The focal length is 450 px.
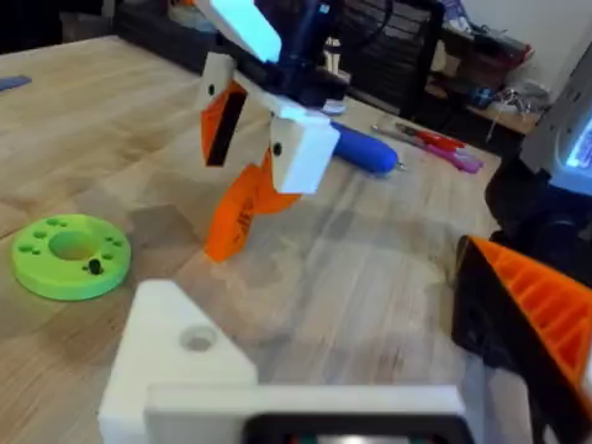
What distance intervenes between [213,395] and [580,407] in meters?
0.082

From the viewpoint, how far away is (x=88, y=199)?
16.89 inches

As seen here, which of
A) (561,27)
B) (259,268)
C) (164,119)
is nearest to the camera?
(259,268)

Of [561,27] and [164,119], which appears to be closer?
[164,119]

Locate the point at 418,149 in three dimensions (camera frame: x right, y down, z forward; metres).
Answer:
(0.215, -0.127, 0.819)

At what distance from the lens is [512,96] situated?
212.2cm

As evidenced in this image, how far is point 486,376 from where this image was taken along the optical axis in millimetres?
407

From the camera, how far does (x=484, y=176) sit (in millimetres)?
806

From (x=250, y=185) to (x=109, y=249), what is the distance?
13.0 centimetres

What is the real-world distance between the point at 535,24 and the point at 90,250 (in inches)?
95.51

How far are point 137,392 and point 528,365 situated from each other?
0.103m

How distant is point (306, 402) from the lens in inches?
3.45

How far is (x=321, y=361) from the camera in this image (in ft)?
1.174

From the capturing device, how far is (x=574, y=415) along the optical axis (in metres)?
0.108

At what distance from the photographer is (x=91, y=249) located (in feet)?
1.195

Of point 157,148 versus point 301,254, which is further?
point 157,148

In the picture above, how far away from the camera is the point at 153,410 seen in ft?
0.289

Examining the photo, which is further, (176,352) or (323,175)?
(323,175)

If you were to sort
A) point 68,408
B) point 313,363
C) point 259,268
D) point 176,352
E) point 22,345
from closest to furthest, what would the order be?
point 176,352, point 68,408, point 22,345, point 313,363, point 259,268

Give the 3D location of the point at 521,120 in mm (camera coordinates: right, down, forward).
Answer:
(940, -428, 1988)

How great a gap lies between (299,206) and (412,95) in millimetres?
1329

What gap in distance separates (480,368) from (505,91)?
201.0cm

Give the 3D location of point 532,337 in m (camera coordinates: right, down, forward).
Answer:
(0.064, 0.032, 0.129)
